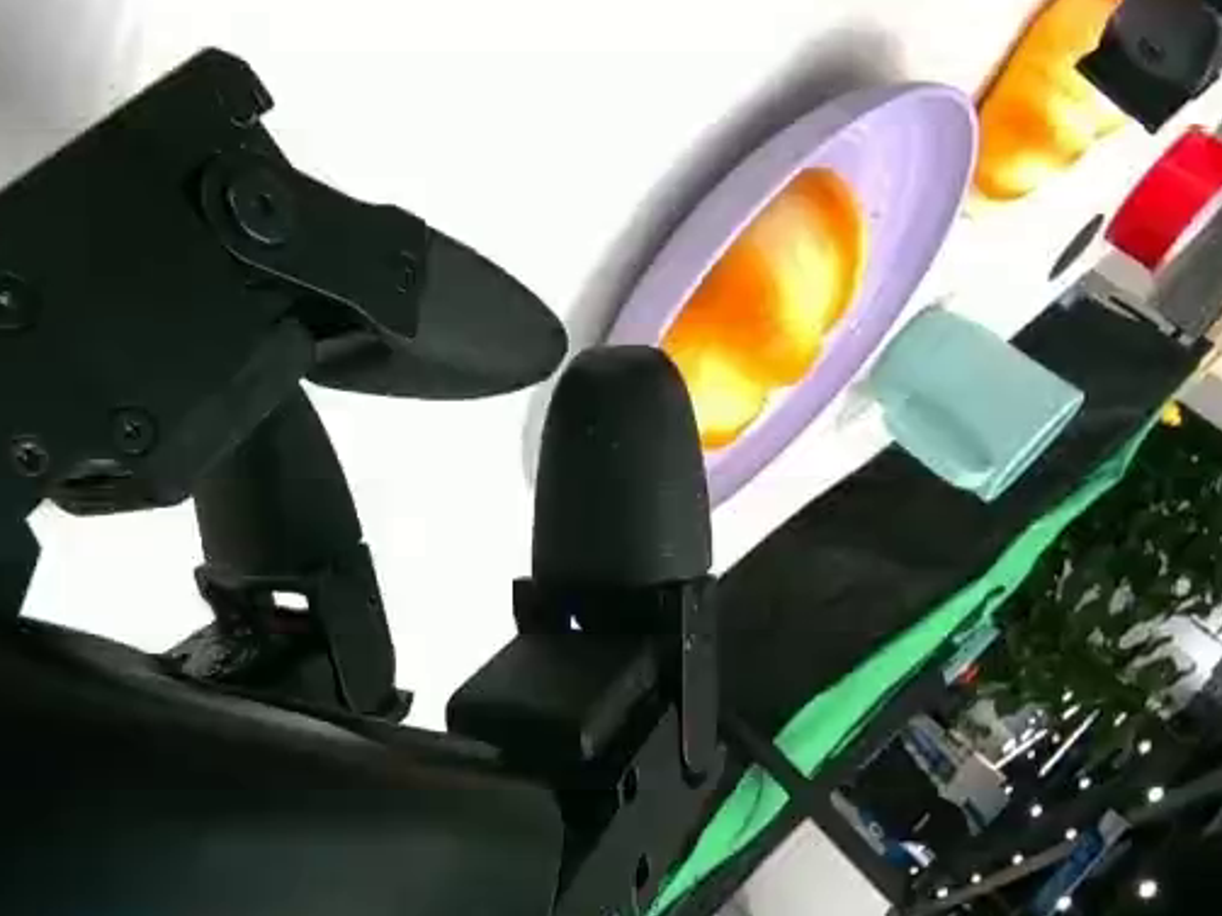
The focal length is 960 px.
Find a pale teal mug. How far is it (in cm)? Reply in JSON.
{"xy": [975, 399], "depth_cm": 51.3}
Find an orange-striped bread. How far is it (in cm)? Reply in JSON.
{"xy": [764, 302], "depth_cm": 27.3}
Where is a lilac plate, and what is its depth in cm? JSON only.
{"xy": [909, 156], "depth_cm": 34.7}
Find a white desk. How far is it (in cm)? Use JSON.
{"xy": [460, 120], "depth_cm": 19.6}
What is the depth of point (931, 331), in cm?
53.2
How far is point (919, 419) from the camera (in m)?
0.525
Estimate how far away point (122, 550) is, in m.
0.218
